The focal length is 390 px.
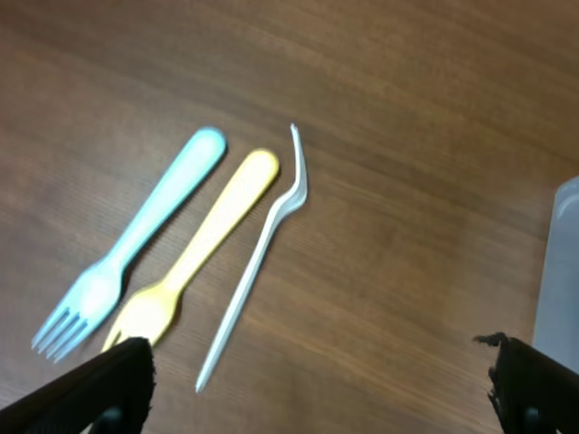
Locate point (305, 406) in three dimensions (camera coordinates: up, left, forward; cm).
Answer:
(-11.4, -1.0, 23.4)

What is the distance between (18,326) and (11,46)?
0.18 meters

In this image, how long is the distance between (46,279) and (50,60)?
0.14 meters

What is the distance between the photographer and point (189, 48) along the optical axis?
0.28m

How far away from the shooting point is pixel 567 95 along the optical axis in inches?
11.35

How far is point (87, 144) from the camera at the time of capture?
260mm

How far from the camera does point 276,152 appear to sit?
26.6 centimetres

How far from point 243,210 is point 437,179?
0.447 feet

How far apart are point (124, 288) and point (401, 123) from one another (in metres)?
0.21

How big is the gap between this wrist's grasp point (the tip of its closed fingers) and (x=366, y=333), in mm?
160

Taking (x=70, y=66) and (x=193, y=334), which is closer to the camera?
(x=193, y=334)

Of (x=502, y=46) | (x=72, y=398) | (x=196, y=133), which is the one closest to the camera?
(x=72, y=398)

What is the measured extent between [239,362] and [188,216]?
0.10 m

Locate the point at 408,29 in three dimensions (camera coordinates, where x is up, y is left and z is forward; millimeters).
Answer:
(144, -91, 292)

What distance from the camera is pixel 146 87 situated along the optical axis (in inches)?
10.66

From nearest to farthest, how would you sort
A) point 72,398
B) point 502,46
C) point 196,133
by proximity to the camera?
point 72,398 → point 196,133 → point 502,46

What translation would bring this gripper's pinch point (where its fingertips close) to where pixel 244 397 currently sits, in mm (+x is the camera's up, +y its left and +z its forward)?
(-73, 34, 139)

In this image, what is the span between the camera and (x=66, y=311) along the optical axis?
232 mm

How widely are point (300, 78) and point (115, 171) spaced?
0.454ft

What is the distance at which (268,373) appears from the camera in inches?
9.32

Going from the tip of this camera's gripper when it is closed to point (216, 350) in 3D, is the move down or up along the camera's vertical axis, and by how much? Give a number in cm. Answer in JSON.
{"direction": "down", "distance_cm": 4.5}

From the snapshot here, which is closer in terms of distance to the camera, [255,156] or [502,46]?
[255,156]

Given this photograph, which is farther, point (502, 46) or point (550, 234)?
point (502, 46)

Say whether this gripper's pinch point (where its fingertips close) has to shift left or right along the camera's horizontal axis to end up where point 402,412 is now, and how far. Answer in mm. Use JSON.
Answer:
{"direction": "right", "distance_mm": 62}

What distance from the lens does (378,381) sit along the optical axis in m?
0.24

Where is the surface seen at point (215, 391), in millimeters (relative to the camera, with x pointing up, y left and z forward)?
(-102, 43, 234)

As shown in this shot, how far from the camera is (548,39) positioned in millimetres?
298
